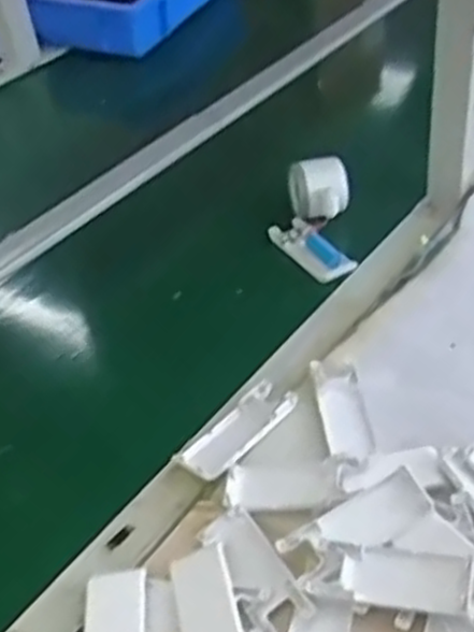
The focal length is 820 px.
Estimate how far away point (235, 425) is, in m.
0.64
